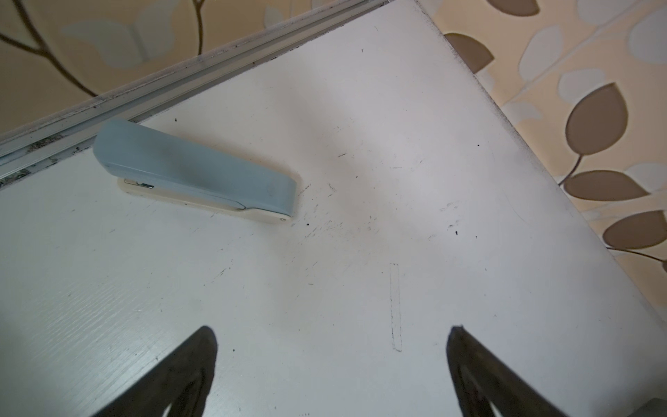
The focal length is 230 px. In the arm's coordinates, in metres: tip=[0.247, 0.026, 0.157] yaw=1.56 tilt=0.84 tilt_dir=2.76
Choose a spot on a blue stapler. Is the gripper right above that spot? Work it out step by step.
Blue stapler: at (195, 169)
Where the gripper would land: (272, 309)
Error right in the picture ≈ -0.075 m
Error up in the picture ≈ 0.102 m
Picture right, in the arm's axes = (cos(yaw), sin(yaw)) = (cos(1.56), sin(1.56)) = (0.011, 1.000)
Picture up, in the arm's axes = (-sin(yaw), cos(yaw)) = (-1.000, 0.011)
Move = error right × picture right + error up × picture up = -0.075 × (0.011, 1.000) + 0.102 × (-1.000, 0.011) = (-0.103, -0.074) m
Target = tip + move = (0.247, 0.026) + (-0.103, -0.074) = (0.144, -0.048) m
Length of the move = √((-0.103)² + (-0.074)²) = 0.127 m
Lined up (within 0.02 m)? 0.127 ≥ 0.02, so no
